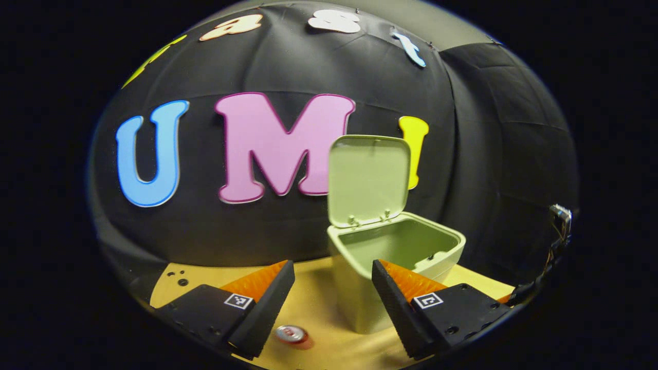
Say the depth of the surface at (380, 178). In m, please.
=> Depth: 0.318 metres.
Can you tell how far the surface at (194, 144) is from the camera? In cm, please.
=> Roughly 28.7 centimetres from the viewpoint.
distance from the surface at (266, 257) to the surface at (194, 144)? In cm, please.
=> ~43.9 centimetres
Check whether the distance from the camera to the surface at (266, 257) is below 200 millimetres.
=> no
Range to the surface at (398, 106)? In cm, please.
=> That's 45.3 centimetres.
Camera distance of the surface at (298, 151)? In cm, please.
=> Around 39.2 centimetres.
